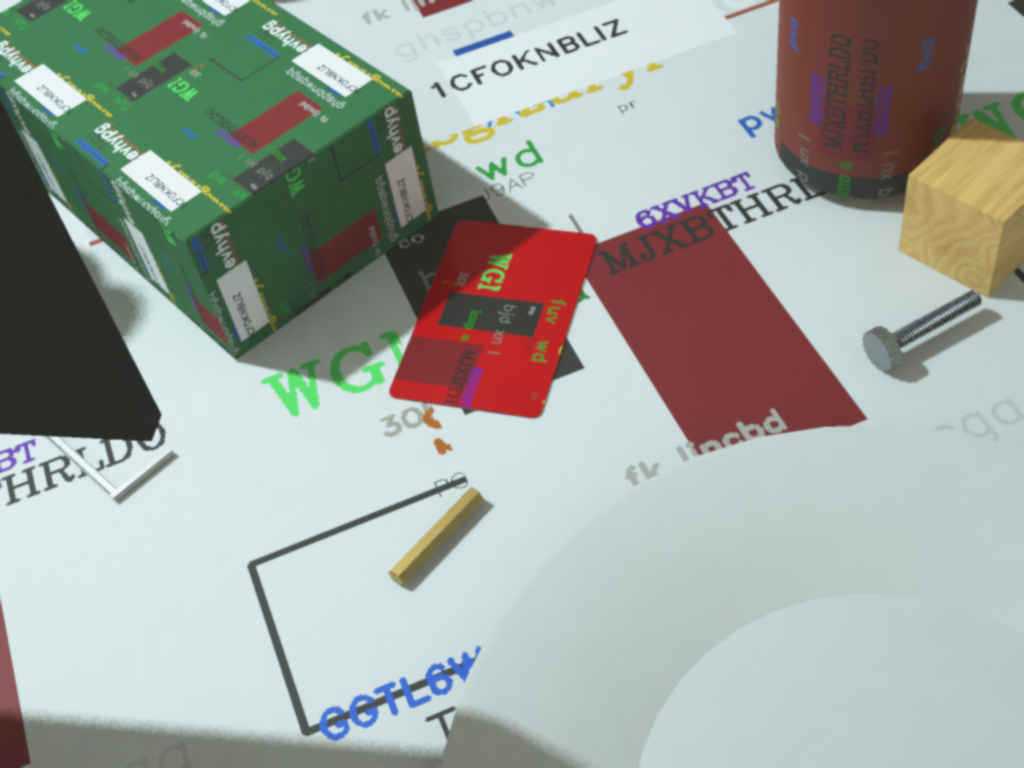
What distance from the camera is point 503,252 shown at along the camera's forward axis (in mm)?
509

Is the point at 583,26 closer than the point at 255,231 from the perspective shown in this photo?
No

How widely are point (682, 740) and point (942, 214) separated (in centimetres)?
19.8

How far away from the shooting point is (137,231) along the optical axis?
48.6cm

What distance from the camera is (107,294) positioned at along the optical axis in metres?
0.521

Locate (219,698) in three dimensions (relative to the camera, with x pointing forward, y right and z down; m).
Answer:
(0.408, -0.086, 0.092)

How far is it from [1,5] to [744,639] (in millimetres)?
469

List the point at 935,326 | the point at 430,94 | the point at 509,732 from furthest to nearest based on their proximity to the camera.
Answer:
the point at 430,94 → the point at 935,326 → the point at 509,732

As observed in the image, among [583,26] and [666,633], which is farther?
[583,26]

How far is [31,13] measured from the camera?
53.5 cm

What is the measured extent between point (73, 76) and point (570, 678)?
0.946 feet

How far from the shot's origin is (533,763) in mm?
371

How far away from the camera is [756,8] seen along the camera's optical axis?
0.582 meters

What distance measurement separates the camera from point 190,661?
16.43 inches

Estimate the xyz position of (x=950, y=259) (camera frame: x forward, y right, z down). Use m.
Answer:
(0.471, 0.148, -0.042)

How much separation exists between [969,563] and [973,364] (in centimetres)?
8.2

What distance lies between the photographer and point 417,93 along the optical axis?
57.3 cm

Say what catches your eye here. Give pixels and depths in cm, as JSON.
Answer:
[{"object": "box", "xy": [217, 149], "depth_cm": 47.1}, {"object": "card", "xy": [495, 319], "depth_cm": 48.8}]
